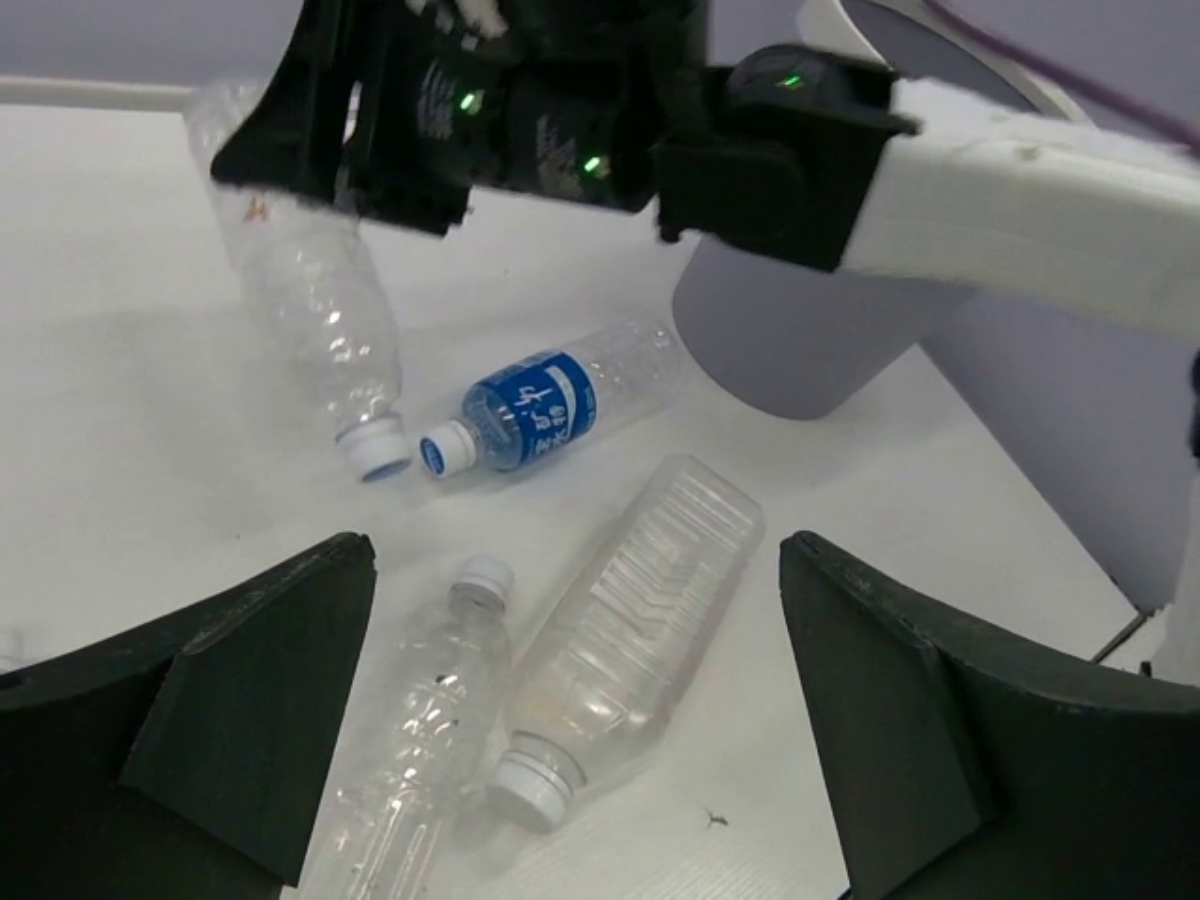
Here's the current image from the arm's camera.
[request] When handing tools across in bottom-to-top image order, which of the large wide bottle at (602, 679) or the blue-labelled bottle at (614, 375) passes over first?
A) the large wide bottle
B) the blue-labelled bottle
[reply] A) the large wide bottle
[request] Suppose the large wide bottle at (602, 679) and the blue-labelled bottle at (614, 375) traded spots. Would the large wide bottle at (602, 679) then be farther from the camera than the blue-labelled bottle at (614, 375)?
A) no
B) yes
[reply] B) yes
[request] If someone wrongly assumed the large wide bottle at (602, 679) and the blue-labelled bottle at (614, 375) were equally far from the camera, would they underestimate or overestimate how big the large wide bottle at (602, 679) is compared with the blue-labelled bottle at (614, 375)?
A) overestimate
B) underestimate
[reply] A) overestimate
